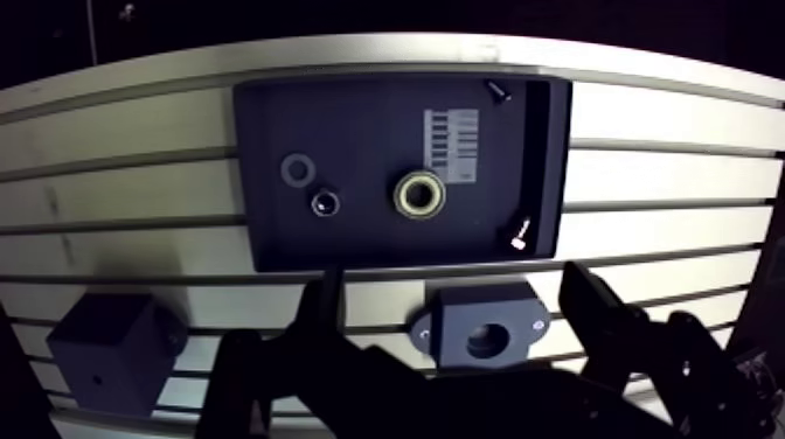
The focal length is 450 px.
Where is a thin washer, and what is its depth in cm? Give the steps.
Pixel: (298, 168)
Edge pixels: (280, 171), (315, 171)
Apparent size = 315 - 280 = 35 px
Real size ≈ 2.3 cm
Distance = focal length · real size / apparent size = 450 · 2.3 / 35 = 29.6 cm
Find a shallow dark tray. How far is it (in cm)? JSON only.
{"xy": [351, 118], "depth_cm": 28.1}
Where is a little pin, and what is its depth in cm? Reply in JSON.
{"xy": [519, 237], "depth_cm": 30.3}
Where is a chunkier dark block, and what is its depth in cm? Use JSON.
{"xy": [106, 352], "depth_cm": 27.3}
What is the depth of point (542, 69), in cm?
28.0
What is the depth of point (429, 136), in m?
0.288
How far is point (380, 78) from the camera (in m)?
0.272
